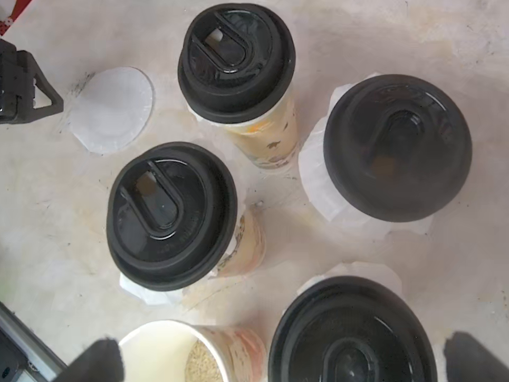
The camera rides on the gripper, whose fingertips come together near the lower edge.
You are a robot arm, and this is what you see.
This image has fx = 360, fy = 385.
Are the gripper fingertips closer than 10 in to the cup at 238,55? (yes/no) Yes
How far across, left or right, is the black lid at 171,225 from the jaws? Roughly is fine. That's 3 in left.
Along the direction of approach, how far does the black lid at 171,225 lie ahead of the tips? Roughly is fine. It's 5 in.
